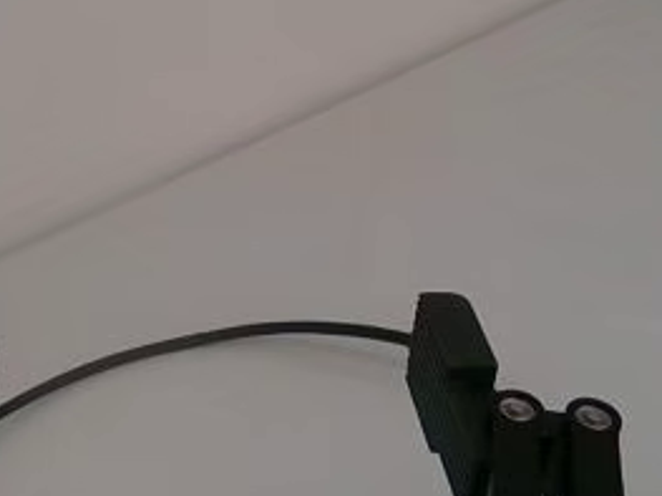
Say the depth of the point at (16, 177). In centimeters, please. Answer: 46.3 cm
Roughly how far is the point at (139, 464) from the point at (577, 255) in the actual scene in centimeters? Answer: 20.2 cm
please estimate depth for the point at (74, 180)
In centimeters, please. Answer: 48.5 cm
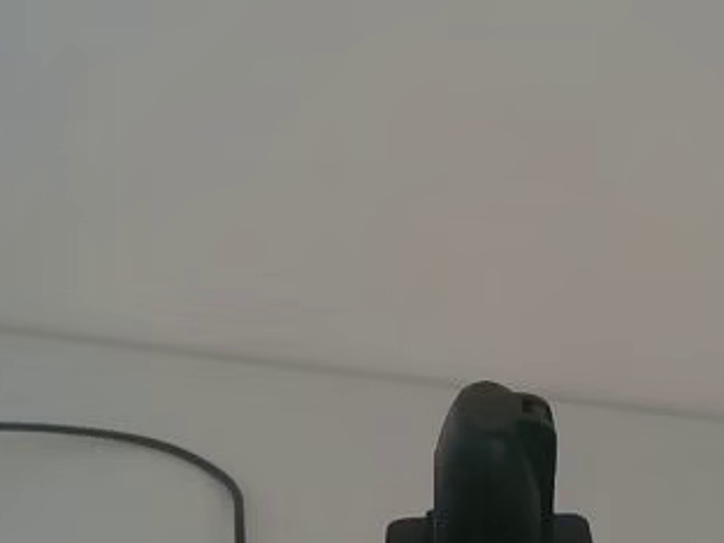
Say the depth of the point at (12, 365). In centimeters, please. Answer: 58.6 cm
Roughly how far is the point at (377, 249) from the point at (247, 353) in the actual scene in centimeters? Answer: 12.5 cm
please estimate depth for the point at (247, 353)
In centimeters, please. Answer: 61.5 cm
